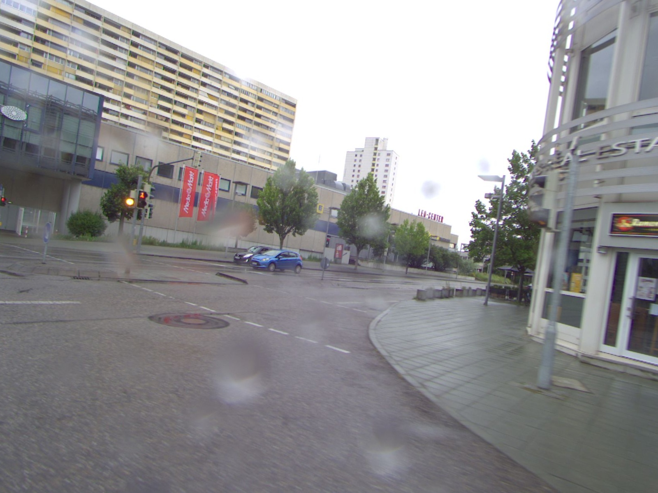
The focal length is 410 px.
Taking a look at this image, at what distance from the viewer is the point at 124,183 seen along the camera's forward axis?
1473 inches

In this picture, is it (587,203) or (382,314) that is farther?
(382,314)

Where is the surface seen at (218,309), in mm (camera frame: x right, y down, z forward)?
(-2537, 1387, 9262)

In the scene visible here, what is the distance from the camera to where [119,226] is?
43190 mm

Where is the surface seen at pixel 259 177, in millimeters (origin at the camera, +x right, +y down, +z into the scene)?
(-9244, -8788, 53873)

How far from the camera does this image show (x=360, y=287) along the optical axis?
2298 centimetres

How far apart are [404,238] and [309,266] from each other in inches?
821

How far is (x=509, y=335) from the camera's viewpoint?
35.5 feet

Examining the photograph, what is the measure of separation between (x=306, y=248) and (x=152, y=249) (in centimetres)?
3095

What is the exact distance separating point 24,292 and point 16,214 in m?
36.6

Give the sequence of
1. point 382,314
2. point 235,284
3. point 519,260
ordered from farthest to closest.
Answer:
point 519,260
point 235,284
point 382,314

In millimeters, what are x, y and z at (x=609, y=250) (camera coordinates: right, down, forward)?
(5913, 90, 8551)

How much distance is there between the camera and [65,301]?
7.71m

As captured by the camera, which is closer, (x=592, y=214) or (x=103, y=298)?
(x=103, y=298)

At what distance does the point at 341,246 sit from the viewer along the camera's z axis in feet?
179

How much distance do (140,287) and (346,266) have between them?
131ft

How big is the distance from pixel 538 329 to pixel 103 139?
4392 centimetres

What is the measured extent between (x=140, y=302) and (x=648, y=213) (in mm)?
10502

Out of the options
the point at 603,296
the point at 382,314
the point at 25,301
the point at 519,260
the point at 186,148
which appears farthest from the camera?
the point at 186,148

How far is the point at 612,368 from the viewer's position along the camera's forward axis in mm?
7848

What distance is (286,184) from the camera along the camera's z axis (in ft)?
122

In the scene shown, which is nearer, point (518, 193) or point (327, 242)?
point (518, 193)

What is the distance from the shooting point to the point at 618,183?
863cm
